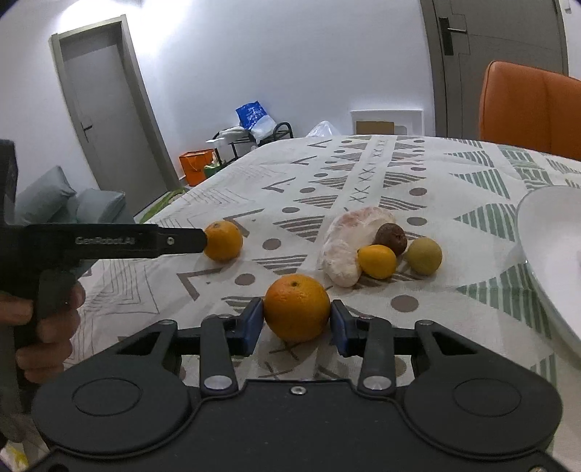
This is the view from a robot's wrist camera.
Query: Is the width of the small yellow-orange citrus greater than 4.1 cm? Answer yes or no.
Result: no
Query: Relative position in the image: is the greenish round fruit at pixel (423, 255) right or left of the large orange at pixel (297, 307)?
Result: right
Query: Does the large orange at pixel (297, 307) measure narrower than 2 cm? Answer yes or no.
Result: no
Query: The dark brown wrinkled fruit at pixel (391, 237) doesn't move, so does the large orange at pixel (297, 307) have to travel farther from the camera or closer to the camera to get to it?
Result: farther
